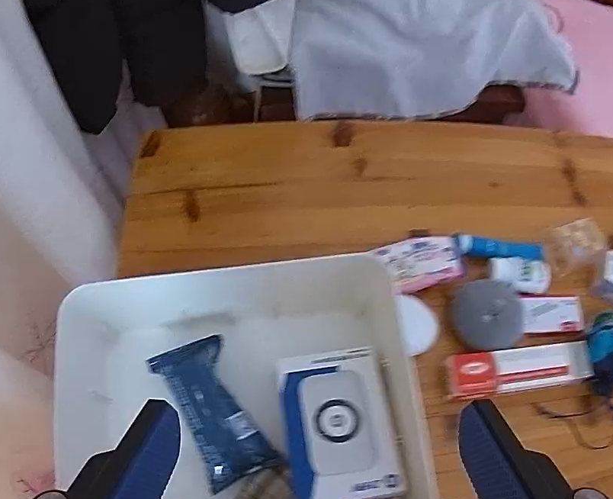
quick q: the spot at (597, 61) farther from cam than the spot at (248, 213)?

yes

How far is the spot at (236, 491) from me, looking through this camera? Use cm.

33.5 centimetres

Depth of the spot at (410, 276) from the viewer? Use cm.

41.1 centimetres

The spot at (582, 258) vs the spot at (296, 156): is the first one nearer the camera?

yes

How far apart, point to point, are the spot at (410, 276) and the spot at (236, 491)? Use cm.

23.7 centimetres

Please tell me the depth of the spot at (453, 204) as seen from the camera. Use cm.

48.8 centimetres

